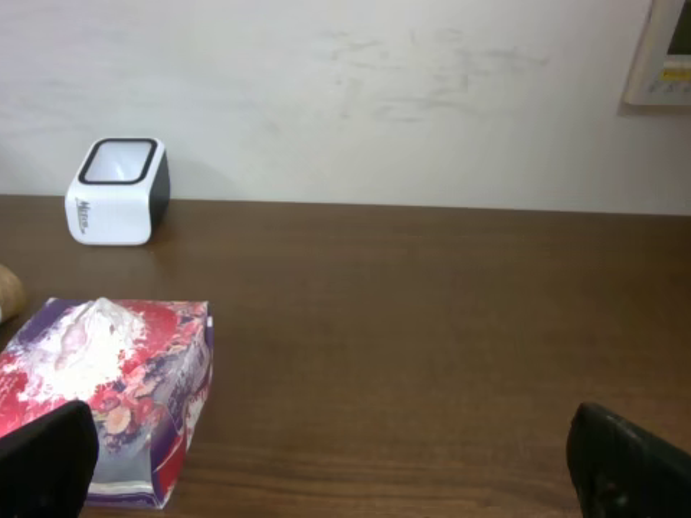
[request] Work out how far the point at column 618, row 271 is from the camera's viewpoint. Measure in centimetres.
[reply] 50.6 cm
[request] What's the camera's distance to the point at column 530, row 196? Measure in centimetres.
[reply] 63.0 cm
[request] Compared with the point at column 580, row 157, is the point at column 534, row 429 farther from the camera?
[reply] No
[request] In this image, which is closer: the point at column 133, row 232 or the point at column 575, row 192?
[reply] The point at column 133, row 232
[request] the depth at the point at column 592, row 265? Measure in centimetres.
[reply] 51.6 cm
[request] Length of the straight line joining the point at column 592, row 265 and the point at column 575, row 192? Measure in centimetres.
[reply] 15.0 cm
